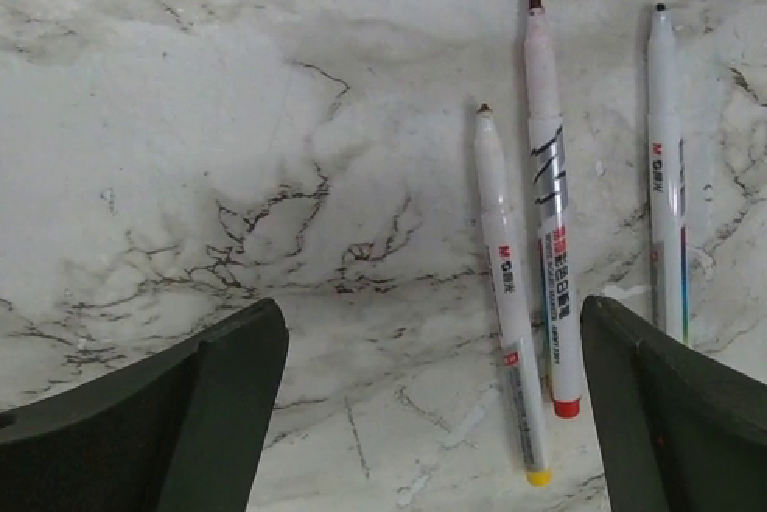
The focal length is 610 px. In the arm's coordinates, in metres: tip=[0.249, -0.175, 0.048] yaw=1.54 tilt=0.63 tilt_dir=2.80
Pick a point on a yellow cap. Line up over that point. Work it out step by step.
Yellow cap: pixel (540, 478)
Spot straight below the gripper: (410, 263)
Offset right in the image ~ 0.041 m
Offset up in the image ~ -0.078 m
Image right, in the arm's axes = (cos(yaw), sin(yaw)) = (cos(1.54), sin(1.54)) = (0.031, 1.000)
Image up, in the arm's axes = (-sin(yaw), cos(yaw)) = (-1.000, 0.031)
Move = offset right * image right + offset up * image up = 0.041 * (0.031, 1.000) + (-0.078) * (-1.000, 0.031) = (0.079, 0.039) m
New position = tip + move = (0.249, -0.175) + (0.079, 0.039) = (0.328, -0.136) m
Length of the move = sqrt(0.079**2 + 0.039**2) = 0.088 m
Already lined up (within 0.02 m)? 0.088 >= 0.02, so no
